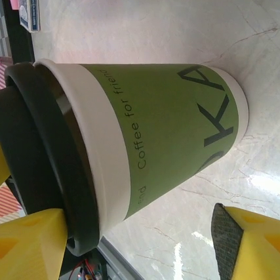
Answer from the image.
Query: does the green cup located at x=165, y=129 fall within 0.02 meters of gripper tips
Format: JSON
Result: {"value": false}
